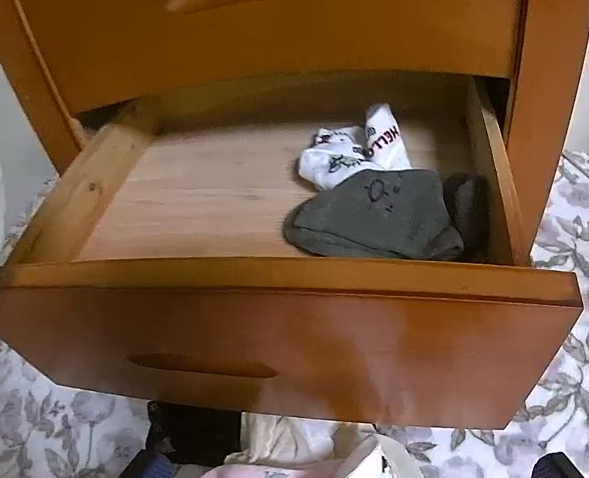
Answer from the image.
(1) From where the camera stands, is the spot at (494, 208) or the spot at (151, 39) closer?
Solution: The spot at (494, 208) is nearer the lens.
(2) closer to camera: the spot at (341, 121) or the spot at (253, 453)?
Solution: The spot at (253, 453) is closer.
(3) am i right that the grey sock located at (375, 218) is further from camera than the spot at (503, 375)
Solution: Yes.
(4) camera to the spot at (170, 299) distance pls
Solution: Its depth is about 19.3 cm.
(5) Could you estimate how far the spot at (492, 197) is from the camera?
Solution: That's 26.2 cm.
